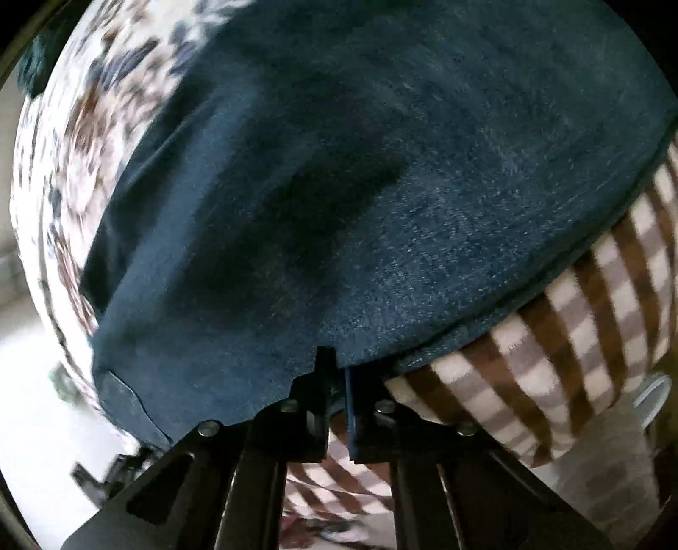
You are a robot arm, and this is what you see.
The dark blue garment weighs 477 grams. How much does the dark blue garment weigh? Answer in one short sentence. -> The dark blue garment weighs 477 grams.
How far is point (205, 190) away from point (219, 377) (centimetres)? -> 9.5 cm.
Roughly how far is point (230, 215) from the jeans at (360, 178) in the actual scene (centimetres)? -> 5.5 cm.
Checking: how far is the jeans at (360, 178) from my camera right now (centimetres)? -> 8.9 cm.
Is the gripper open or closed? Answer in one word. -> Closed
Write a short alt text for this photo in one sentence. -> A black gripper at the edge of dark blue fabric, with brown checked and floral cloth around it.
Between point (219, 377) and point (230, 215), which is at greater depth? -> Point (219, 377).
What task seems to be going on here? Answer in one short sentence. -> The gripper seems to be handling a piece of clothing, perhaps to fold or move it.
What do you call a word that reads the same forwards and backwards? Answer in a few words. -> A palindrome
